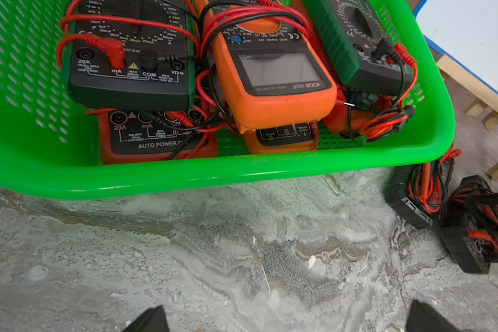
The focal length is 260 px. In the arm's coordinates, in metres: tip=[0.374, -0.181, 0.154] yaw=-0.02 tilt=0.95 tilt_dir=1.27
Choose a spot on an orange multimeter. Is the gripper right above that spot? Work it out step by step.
Orange multimeter: at (276, 70)
Spot straight below the gripper: (227, 304)
Offset right in the picture ≈ 0.006 m
Offset up in the picture ≈ 0.146 m
Picture right, in the arm's axes = (cos(yaw), sin(yaw)) = (cos(-0.02), sin(-0.02)) = (1.000, -0.020)
Picture up, in the arm's axes = (-sin(yaw), cos(yaw)) = (0.020, 1.000)
Move = offset right * picture right + offset up * picture up = 0.006 * (1.000, -0.020) + 0.146 * (0.020, 1.000) = (0.009, 0.146) m
Goal = tip + move = (0.374, -0.181) + (0.009, 0.146) = (0.383, -0.035) m
Distance to move = sqrt(0.009^2 + 0.146^2) = 0.146 m
Lined up (within 0.02 m)? 0.146 >= 0.02, so no
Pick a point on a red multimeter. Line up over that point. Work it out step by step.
Red multimeter: at (152, 141)
Spot straight below the gripper: (227, 304)
Offset right in the picture ≈ -0.074 m
Offset up in the picture ≈ 0.110 m
Picture right, in the arm's axes = (cos(yaw), sin(yaw)) = (cos(-0.02), sin(-0.02)) = (1.000, -0.020)
Picture up, in the arm's axes = (-sin(yaw), cos(yaw)) = (0.020, 1.000)
Move = offset right * picture right + offset up * picture up = -0.074 * (1.000, -0.020) + 0.110 * (0.020, 1.000) = (-0.072, 0.111) m
Goal = tip + move = (0.374, -0.181) + (-0.072, 0.111) = (0.302, -0.070) m
Distance to move = sqrt((-0.072)^2 + 0.111^2) = 0.132 m
Lined up to begin with (within 0.02 m)? 0.132 >= 0.02, so no
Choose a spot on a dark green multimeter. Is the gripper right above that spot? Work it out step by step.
Dark green multimeter: at (128, 29)
Spot straight below the gripper: (227, 304)
Offset right in the picture ≈ -0.098 m
Offset up in the picture ≈ 0.169 m
Picture right, in the arm's axes = (cos(yaw), sin(yaw)) = (cos(-0.02), sin(-0.02)) = (1.000, -0.020)
Picture up, in the arm's axes = (-sin(yaw), cos(yaw)) = (0.020, 1.000)
Move = offset right * picture right + offset up * picture up = -0.098 * (1.000, -0.020) + 0.169 * (0.020, 1.000) = (-0.095, 0.171) m
Goal = tip + move = (0.374, -0.181) + (-0.095, 0.171) = (0.279, -0.010) m
Distance to move = sqrt((-0.095)^2 + 0.171^2) = 0.196 m
Lined up (within 0.02 m)? 0.196 >= 0.02, so no
